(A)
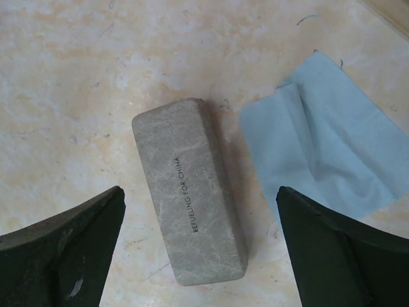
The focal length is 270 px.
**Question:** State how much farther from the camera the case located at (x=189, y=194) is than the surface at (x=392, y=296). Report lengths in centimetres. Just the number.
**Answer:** 16.7

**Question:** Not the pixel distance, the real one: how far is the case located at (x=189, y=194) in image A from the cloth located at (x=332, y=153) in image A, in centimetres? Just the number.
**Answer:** 12.7

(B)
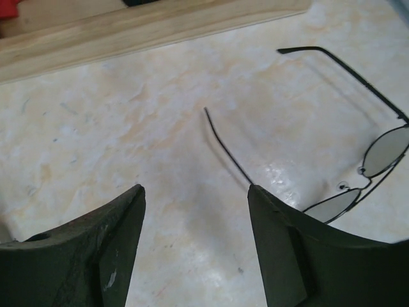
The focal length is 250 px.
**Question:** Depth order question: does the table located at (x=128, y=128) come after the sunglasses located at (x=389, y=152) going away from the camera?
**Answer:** Yes.

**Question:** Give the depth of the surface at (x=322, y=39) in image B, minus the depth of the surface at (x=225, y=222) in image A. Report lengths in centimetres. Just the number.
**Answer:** 5.2

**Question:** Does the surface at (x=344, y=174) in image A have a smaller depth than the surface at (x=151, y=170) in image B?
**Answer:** Yes.

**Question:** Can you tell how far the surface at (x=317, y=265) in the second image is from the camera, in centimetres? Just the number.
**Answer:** 6.4

